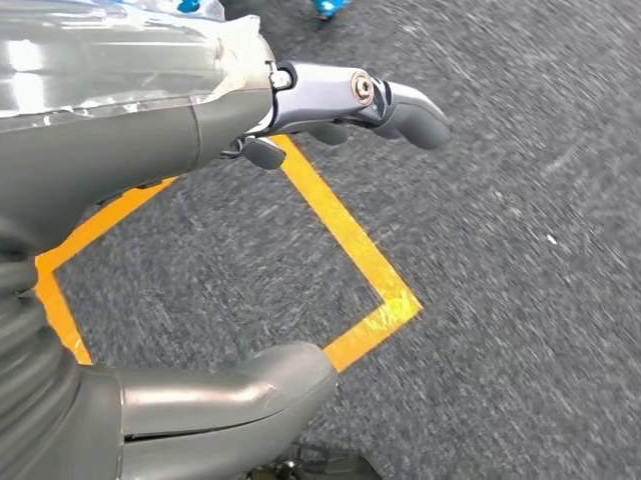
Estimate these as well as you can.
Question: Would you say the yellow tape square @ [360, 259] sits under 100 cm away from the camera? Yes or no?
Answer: Yes.

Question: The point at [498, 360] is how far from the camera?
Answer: I'd estimate 47.8 cm.

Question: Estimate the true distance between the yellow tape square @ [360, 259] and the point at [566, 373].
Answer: Around 26.3 cm.

